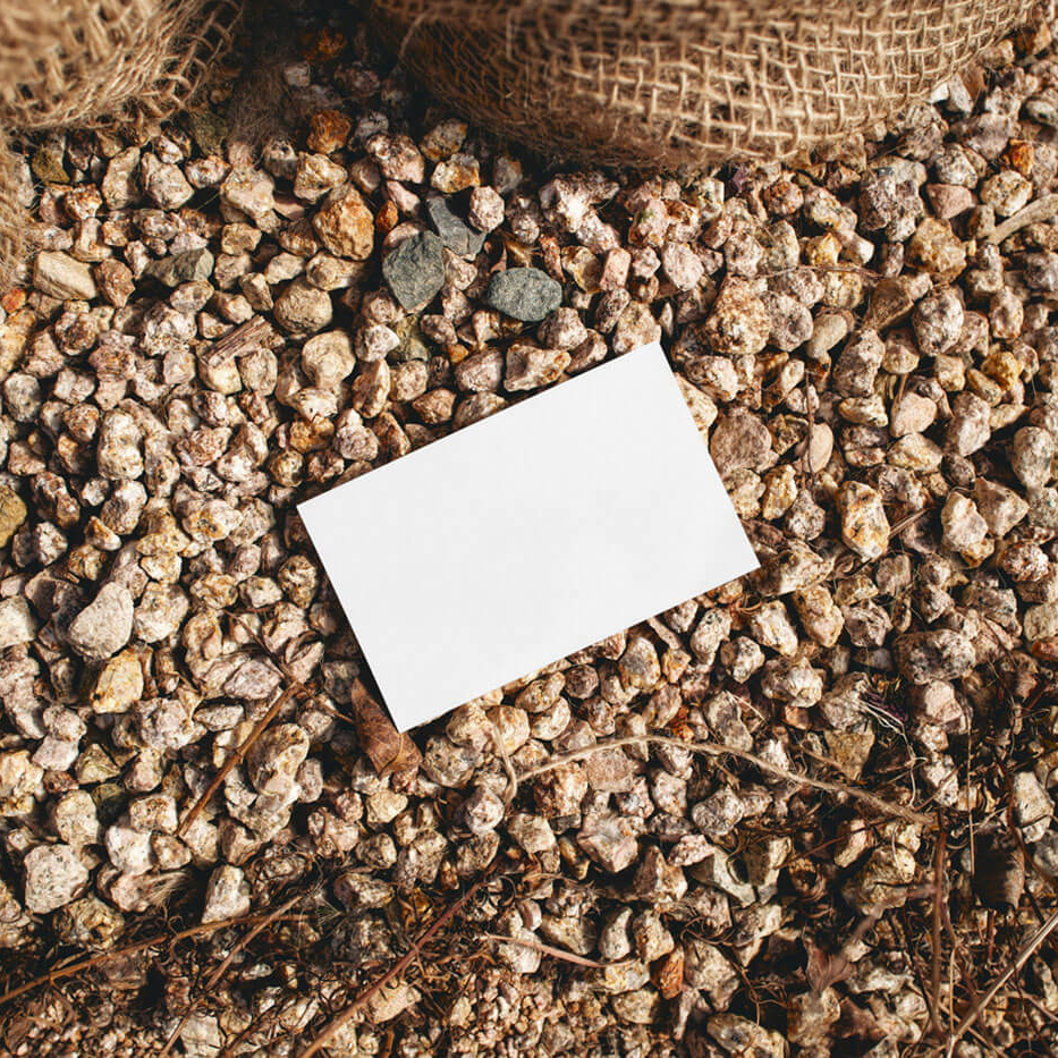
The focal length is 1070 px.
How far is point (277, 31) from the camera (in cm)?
23.3
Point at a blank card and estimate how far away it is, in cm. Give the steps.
Position in the image: (529, 535)
Edge pixels: (348, 618), (707, 453)
Size in pixels = √((707 - 348)² + (618 - 453)²) = 395 px
True size ≈ 8.8 cm
Distance = focal length · true size / size in pixels = 1070 · 8.8 / 395 = 23.8 cm
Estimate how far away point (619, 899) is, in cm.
24.1
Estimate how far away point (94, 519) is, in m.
0.228
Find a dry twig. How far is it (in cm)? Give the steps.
Position in the image: (737, 753)
Edge pixels: (518, 776), (933, 820)
Size in pixels = √((933 - 518)² + (820 - 776)²) = 417 px
True size ≈ 9.2 cm
Distance = focal length · true size / size in pixels = 1070 · 9.2 / 417 = 23.6 cm
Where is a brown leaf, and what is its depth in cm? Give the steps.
Position in the image: (381, 736)
Edge pixels: (353, 680), (405, 772)
Size in pixels = √((405 - 353)² + (772 - 680)²) = 106 px
True size ≈ 2.3 cm
Distance = focal length · true size / size in pixels = 1070 · 2.3 / 106 = 23.2 cm
